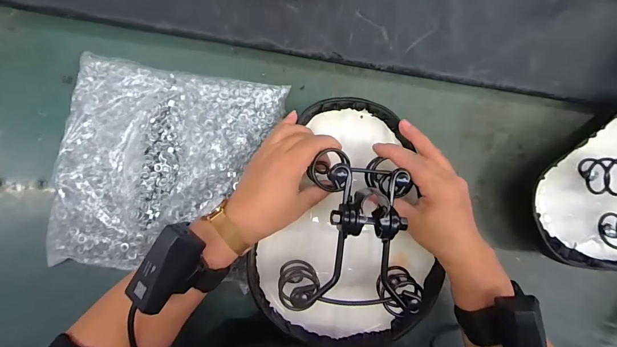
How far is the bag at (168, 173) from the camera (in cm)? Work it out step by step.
Endpoints: (76, 77), (284, 112)
Physical size ~ 25.5 cm
Apparent size = sqrt((284 - 76)**2 + (112 - 77)**2) = 211 px
Focal length ~ 330 px
Distance from the camera = focal length * physical size / apparent size = 330 * 25.5 / 211 = 39.9 cm
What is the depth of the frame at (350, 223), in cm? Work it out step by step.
Endpoints: (338, 149), (338, 305)
Physical size ~ 16.2 cm
Apparent size = 305 - 149 = 156 px
Distance from the camera = focal length * physical size / apparent size = 330 * 16.2 / 156 = 34.3 cm
